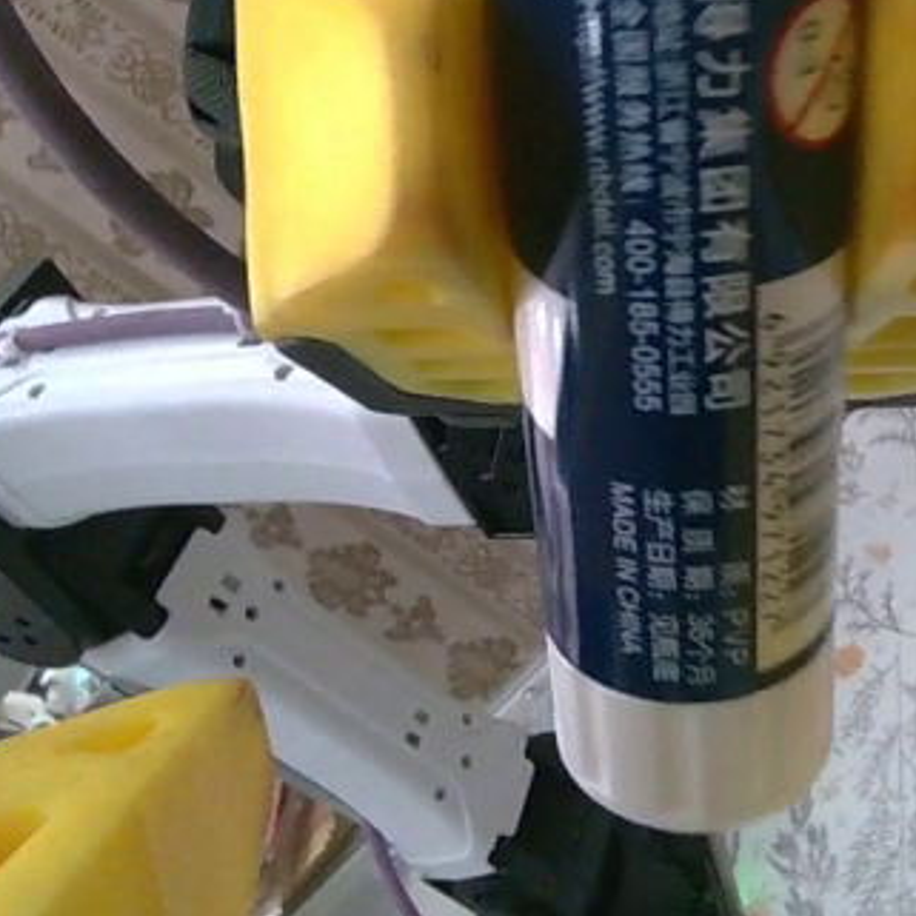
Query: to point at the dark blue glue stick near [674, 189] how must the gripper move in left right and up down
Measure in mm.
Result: 3 to the right; 49 up
